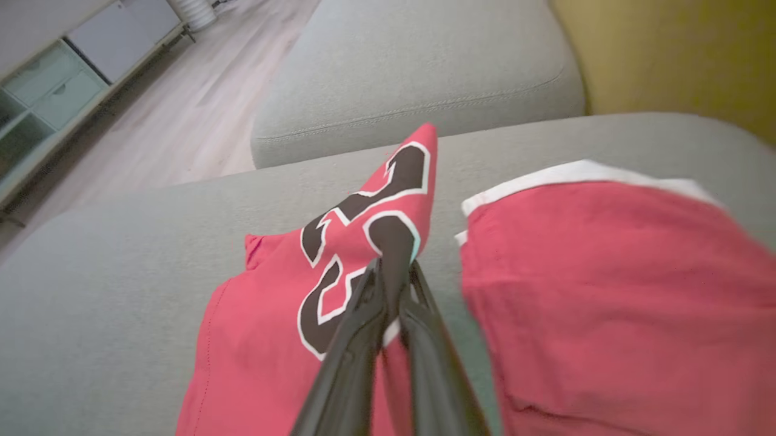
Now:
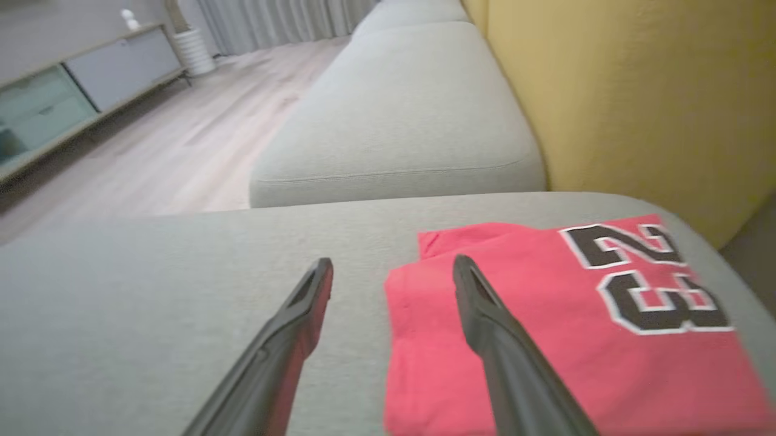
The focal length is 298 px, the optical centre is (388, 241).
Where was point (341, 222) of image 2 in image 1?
[339, 178]
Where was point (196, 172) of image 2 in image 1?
[211, 134]
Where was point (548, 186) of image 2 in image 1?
[588, 109]
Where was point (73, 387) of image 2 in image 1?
[93, 371]
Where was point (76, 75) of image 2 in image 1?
[80, 48]
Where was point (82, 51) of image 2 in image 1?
[81, 20]
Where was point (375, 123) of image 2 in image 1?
[377, 53]
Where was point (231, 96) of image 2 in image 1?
[235, 46]
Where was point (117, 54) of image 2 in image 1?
[115, 18]
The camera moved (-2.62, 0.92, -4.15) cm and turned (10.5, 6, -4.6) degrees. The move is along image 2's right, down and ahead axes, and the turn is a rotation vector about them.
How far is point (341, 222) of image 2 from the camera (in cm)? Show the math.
Match in image 1: (339, 178)
Lens distortion: small
With the camera's turn undone = (339, 178) rotated by (-10.5, -6, 4.6) degrees = (311, 228)
Disparity in x = 311 − 341 = -30 px
Pixels from centre = 311 − 388 = -77 px
Depth = (focal length × move right − pixels from centre × move ahead) / disparity = (298 × (-2.62) − (-77) × (-4.15)) / (-30) = (-780.76 − 319.55) / (-30) = -1100.31 / (-30) = 36.7 cm
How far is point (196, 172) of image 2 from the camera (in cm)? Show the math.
Match in image 1: (211, 134)
Lens distortion: small
With the camera's turn undone = (211, 134) rotated by (-10.5, -6, 4.6) degrees = (184, 172)
Disparity in x = 184 − 196 = -12 px
Pixels from centre = 184 − 388 = -204 px
Depth = (focal length × move right − pixels from centre × move ahead) / disparity = (298 × (-2.62) − (-204) × (-4.15)) / (-12) = (-780.76 − 846.6) / (-12) = -1627.36 / (-12) = 135.6 cm
